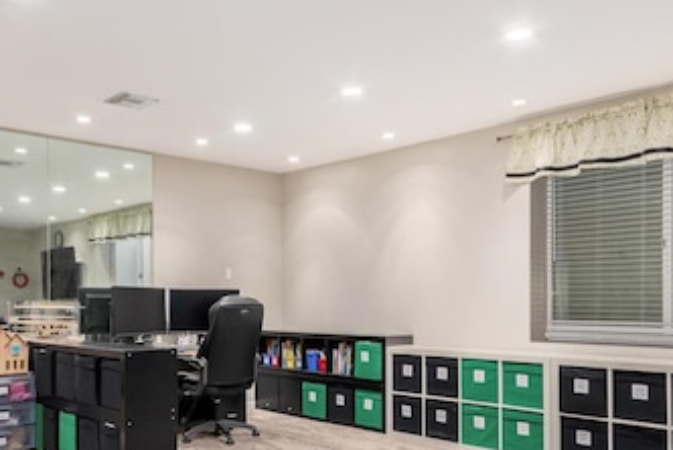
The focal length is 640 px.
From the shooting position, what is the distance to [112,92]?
4.56 meters

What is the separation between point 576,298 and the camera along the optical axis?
522 centimetres

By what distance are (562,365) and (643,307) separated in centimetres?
80

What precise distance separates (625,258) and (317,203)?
324 centimetres

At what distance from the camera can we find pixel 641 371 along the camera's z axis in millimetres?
4203

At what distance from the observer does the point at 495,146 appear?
5644mm

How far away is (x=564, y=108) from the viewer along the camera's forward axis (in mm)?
5219

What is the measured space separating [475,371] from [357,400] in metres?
1.24

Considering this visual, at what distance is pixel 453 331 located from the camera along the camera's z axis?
19.0ft

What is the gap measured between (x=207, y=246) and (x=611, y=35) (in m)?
4.25

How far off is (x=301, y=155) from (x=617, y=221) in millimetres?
3007

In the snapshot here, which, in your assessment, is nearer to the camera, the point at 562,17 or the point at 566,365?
the point at 562,17

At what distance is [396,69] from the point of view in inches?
169

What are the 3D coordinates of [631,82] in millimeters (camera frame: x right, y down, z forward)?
(1952, -925, 4643)

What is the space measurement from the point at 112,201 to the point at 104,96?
166 cm

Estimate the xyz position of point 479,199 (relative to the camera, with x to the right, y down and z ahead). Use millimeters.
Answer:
(1206, -191, 5706)

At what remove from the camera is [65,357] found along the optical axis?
177 inches

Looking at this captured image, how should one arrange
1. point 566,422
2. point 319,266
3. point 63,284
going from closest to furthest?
1. point 566,422
2. point 63,284
3. point 319,266

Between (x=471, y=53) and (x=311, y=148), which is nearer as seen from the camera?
(x=471, y=53)

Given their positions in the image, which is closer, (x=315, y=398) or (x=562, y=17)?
(x=562, y=17)

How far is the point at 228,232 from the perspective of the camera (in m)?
6.93

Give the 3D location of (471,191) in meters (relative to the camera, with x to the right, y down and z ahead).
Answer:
(1.15, -0.26, 5.78)

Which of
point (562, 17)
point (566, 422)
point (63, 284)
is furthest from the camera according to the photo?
point (63, 284)
